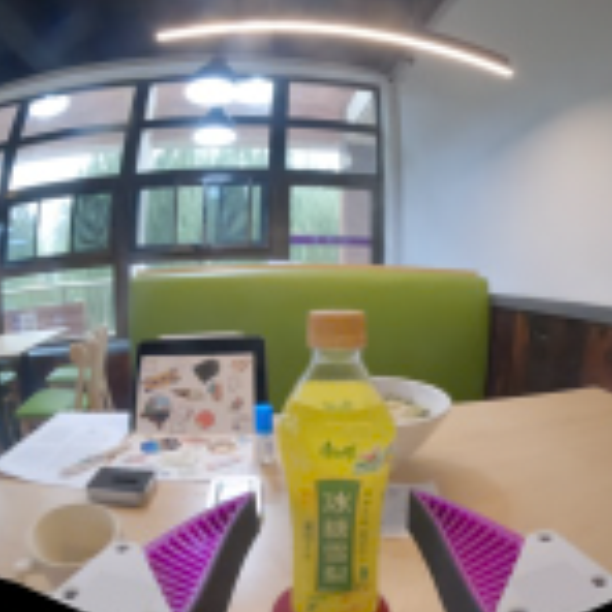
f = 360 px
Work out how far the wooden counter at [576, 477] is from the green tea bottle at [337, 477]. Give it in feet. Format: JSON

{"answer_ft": 1.4}

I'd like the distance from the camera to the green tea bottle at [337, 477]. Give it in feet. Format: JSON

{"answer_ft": 0.5}

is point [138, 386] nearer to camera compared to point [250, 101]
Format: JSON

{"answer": true}

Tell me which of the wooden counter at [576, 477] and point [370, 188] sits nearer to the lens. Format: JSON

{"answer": "wooden counter at [576, 477]"}

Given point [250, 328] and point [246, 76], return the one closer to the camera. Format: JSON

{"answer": "point [250, 328]"}

